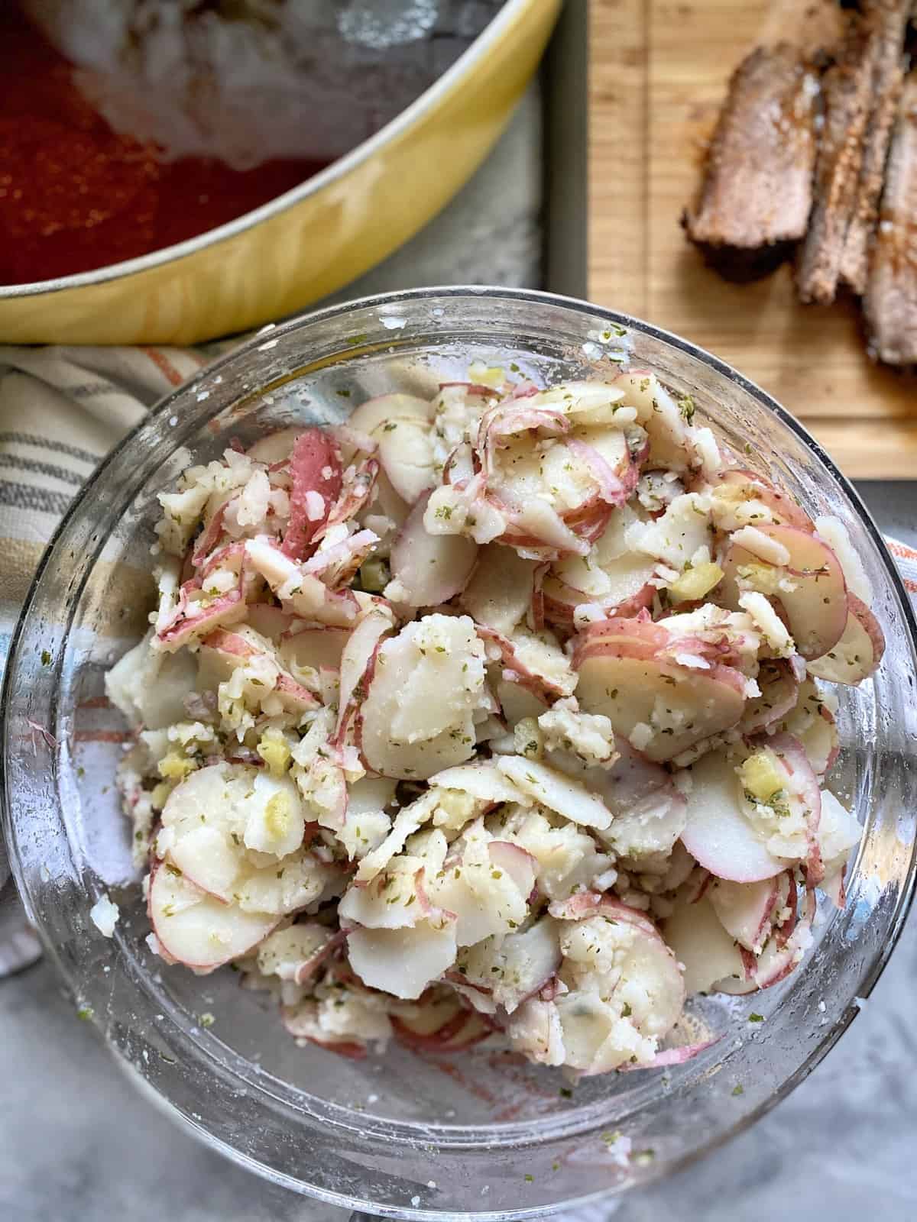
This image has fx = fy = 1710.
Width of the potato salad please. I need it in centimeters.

~19.9 centimetres

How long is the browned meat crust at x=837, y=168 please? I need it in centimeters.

~8.6 centimetres

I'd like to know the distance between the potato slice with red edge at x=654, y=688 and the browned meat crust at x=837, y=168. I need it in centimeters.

~19.9 centimetres

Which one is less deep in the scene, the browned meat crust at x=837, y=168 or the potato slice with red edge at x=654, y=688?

the potato slice with red edge

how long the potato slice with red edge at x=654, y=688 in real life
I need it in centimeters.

~4.5 centimetres

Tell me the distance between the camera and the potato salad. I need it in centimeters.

~45.4 centimetres

